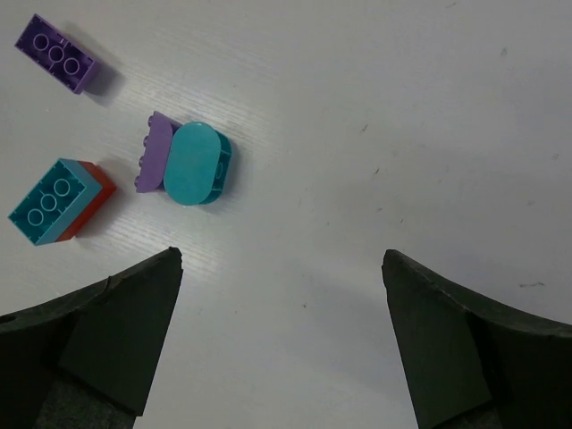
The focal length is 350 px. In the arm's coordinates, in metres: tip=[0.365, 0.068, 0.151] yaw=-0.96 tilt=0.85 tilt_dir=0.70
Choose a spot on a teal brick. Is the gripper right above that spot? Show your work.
Teal brick: at (55, 201)
Going straight down, the gripper lands at: (304, 230)
Offset right in the picture ≈ -0.185 m
Offset up in the picture ≈ 0.023 m
Picture right, in the arm's axes = (cos(yaw), sin(yaw)) = (cos(-0.96), sin(-0.96)) = (0.574, -0.819)
Picture up, in the arm's axes = (-sin(yaw), cos(yaw)) = (0.819, 0.574)
Move = offset right × picture right + offset up × picture up = -0.185 × (0.574, -0.819) + 0.023 × (0.819, 0.574) = (-0.087, 0.165) m
Goal = tip + move = (0.365, 0.068) + (-0.087, 0.165) = (0.278, 0.233) m
Distance to move = √((-0.087)² + 0.165²) = 0.187 m
Lined up (within 0.02 m)? 0.187 ≥ 0.02, so no
